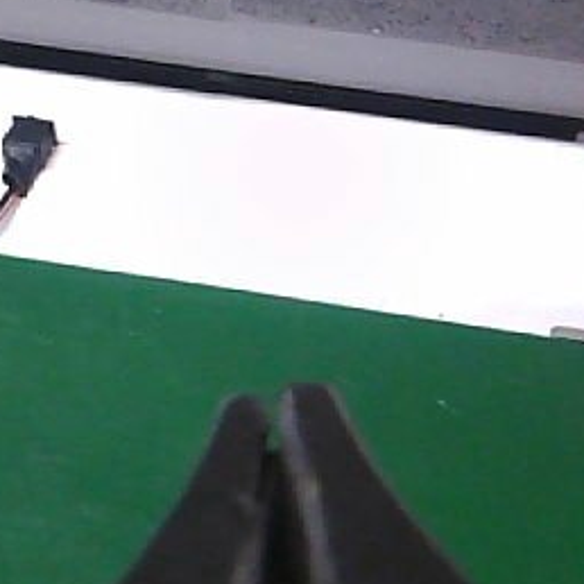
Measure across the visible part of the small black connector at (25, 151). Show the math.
True size ≈ 3.4 cm
Edges: (9, 184), (40, 121)
Size in pixels = √((40 - 9)² + (184 - 121)²) = 70 px
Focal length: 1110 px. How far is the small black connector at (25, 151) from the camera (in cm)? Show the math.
Distance from the camera = focal length · true size / size in pixels = 1110 · 3.4 / 70 = 53.9 cm
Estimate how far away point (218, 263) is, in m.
0.481
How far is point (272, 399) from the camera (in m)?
0.350
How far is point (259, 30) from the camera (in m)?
0.529
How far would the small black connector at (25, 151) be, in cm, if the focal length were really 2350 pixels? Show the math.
Distance from the camera = focal length · true size / size in pixels = 2350 · 3.4 / 70 = 114.1 cm
